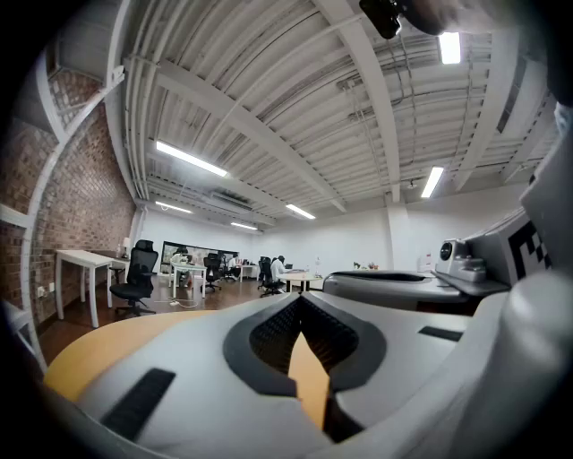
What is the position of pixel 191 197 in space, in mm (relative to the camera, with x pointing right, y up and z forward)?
(-2912, 850, 3223)

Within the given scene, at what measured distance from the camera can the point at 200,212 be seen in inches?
155.08

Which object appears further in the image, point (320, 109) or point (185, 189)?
point (185, 189)

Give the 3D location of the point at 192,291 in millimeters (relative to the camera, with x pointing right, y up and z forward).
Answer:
(-2489, -1562, 2643)

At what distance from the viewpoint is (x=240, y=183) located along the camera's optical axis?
2.981 meters

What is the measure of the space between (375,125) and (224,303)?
4.108 meters

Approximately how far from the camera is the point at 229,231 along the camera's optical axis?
4848mm

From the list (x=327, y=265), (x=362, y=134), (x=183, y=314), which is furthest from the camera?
(x=327, y=265)

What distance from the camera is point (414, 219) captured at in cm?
294.4

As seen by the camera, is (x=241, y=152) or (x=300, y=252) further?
(x=300, y=252)

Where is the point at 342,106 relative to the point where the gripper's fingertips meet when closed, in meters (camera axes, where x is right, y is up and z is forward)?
(0.598, 1.588, 1.195)

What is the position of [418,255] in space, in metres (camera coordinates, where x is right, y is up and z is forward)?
(3.203, -0.729, 2.716)

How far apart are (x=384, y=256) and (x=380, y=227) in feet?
2.727

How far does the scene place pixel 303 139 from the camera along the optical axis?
189.9cm

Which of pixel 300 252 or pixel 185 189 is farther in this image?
pixel 300 252

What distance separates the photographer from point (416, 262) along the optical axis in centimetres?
268.9

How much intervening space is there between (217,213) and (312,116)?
166.08 inches

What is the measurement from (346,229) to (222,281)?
4455 millimetres

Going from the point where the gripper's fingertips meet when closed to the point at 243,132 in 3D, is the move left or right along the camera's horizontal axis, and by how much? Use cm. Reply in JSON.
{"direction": "left", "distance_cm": 65.8}

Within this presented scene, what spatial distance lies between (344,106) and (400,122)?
91.1 cm

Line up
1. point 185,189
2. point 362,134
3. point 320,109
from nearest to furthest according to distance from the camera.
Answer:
point 320,109 → point 362,134 → point 185,189

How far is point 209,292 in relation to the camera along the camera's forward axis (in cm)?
284.7

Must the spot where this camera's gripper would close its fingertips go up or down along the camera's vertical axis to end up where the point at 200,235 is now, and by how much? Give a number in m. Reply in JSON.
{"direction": "down", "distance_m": 0.207}

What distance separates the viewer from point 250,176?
2.833m

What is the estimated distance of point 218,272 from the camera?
325.2 centimetres

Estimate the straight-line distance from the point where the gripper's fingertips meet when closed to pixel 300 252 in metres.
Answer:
4.487

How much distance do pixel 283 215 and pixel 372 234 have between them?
315.1 centimetres
